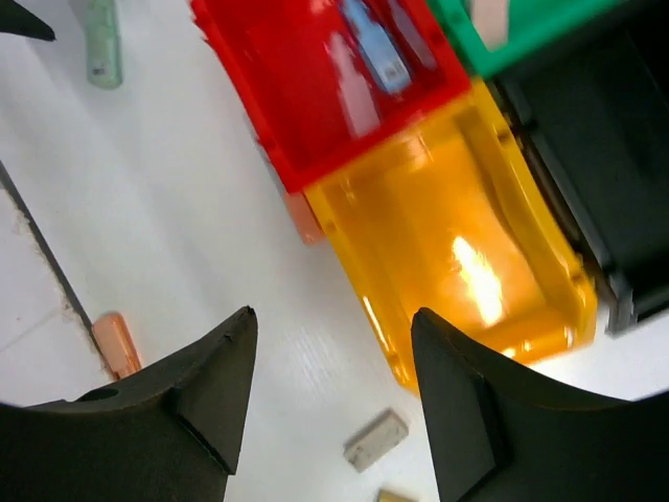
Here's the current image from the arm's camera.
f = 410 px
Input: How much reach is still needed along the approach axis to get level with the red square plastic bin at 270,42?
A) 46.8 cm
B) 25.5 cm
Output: B)
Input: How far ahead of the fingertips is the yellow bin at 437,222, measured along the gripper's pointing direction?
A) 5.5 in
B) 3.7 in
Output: A)
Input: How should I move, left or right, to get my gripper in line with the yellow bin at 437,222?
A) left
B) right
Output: B)
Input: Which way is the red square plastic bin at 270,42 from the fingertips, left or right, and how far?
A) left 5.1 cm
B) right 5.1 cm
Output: A)
